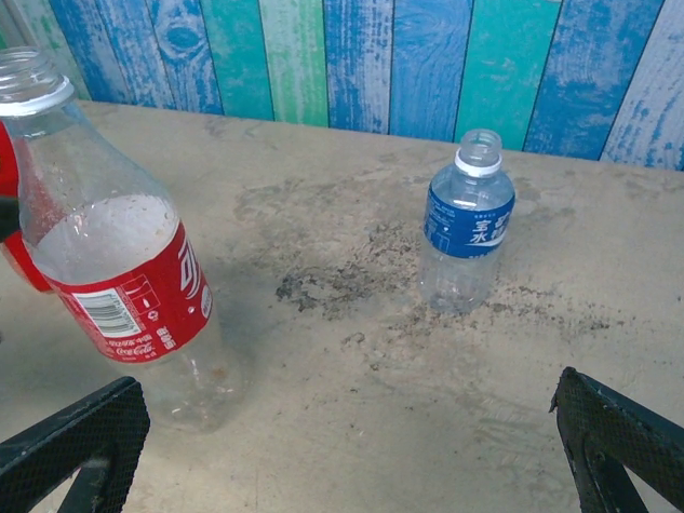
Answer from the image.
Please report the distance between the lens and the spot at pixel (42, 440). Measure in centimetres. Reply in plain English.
I'd say 6.6 centimeters.
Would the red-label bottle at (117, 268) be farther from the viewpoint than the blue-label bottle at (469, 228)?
No.
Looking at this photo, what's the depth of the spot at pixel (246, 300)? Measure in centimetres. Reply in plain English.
40.1 centimeters.
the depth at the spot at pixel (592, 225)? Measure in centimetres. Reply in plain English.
The spot at pixel (592, 225) sits about 45.1 centimeters away.
